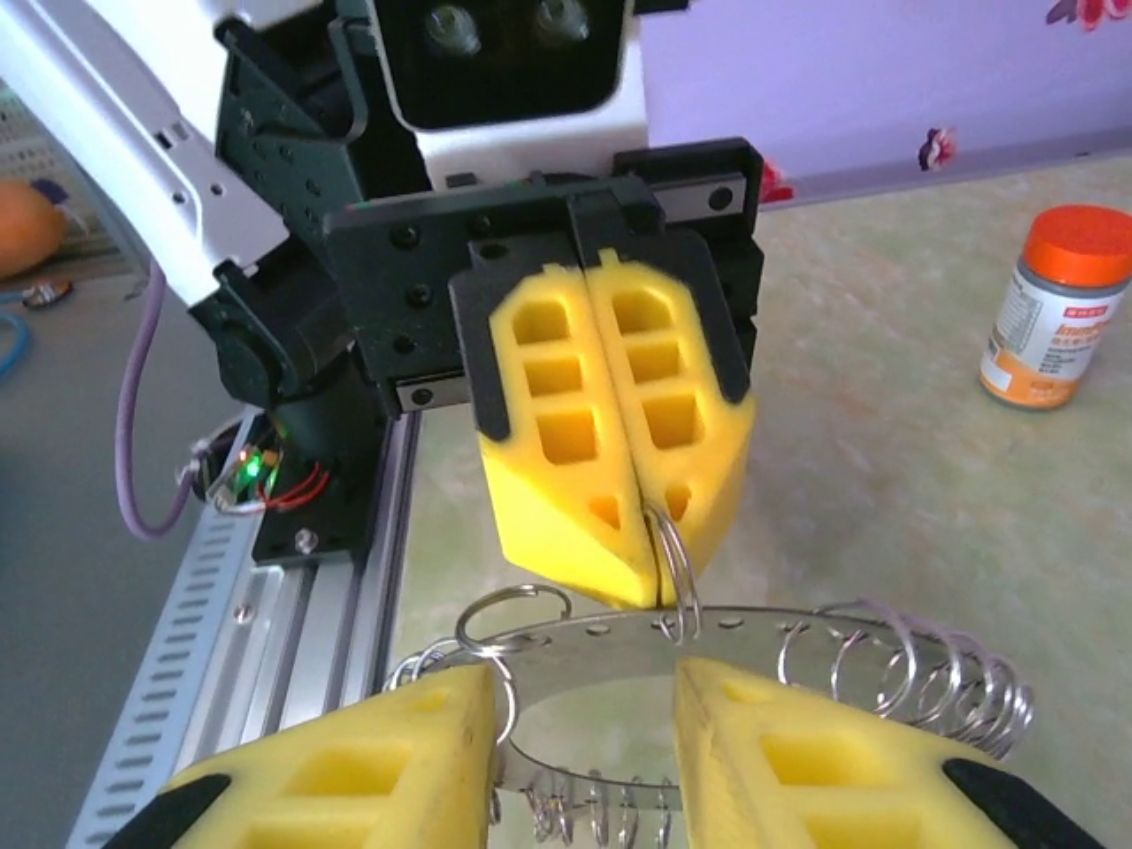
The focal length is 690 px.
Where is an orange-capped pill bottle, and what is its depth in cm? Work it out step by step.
Location: (1070, 278)
Edges: (1021, 406), (1099, 206)
Span in pixels = √((1099 − 1021)² + (406 − 206)²) = 215 px
Real span ≈ 11.4 cm
Distance = focal length × real span ÷ span in pixels = 690 × 11.4 ÷ 215 = 36.6 cm
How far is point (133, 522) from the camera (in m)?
0.35
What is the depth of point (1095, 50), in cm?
62.4
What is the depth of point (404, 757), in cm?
6.9
